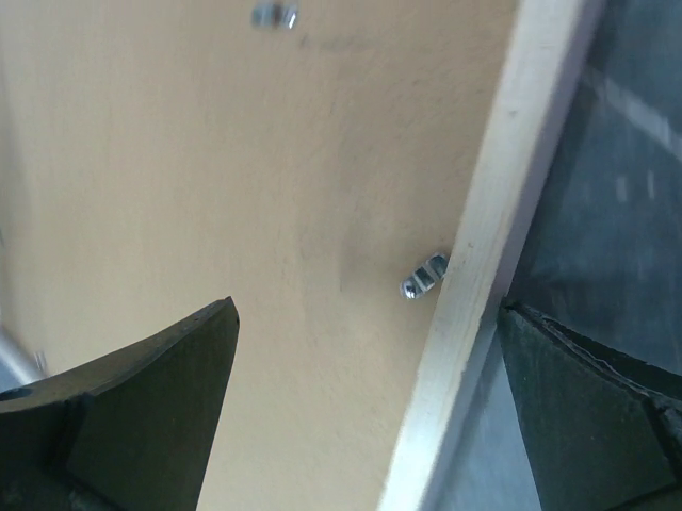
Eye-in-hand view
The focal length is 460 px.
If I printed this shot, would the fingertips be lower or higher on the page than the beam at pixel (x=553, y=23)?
lower
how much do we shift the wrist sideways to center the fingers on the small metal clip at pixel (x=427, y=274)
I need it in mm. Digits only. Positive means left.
-22
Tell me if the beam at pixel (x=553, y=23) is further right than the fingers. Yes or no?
yes
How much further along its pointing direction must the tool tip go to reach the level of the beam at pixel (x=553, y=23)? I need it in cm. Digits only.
4.6
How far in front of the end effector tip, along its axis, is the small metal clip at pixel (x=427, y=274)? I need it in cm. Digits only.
1.6
